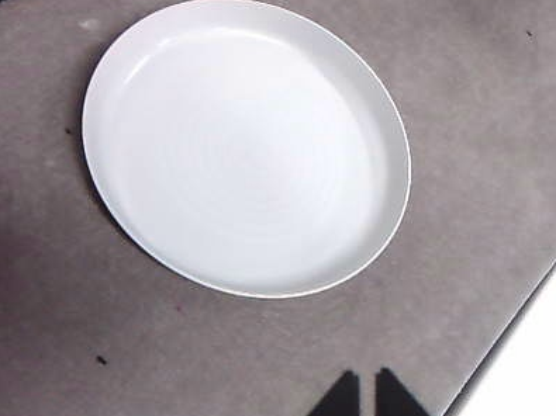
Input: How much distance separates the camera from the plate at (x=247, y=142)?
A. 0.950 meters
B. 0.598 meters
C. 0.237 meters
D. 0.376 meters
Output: D
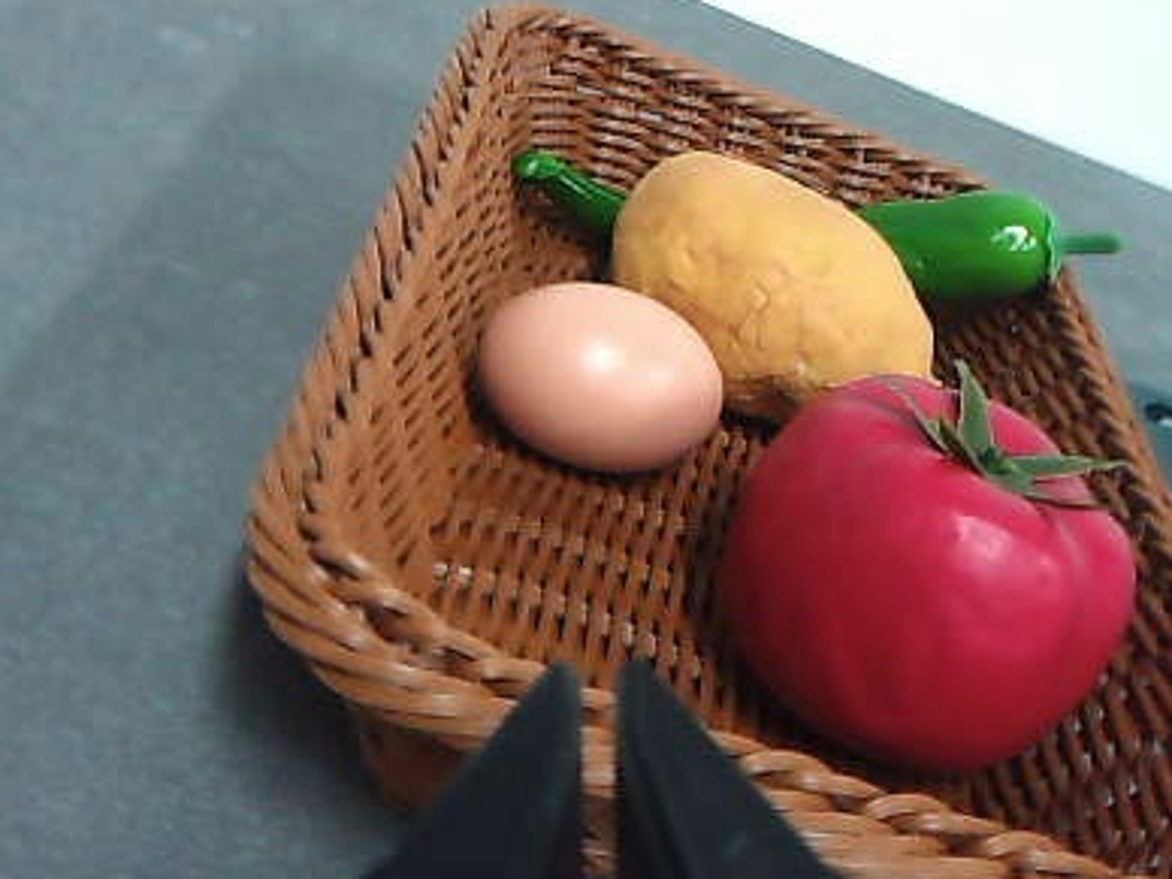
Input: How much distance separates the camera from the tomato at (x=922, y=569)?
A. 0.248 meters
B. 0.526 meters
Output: A
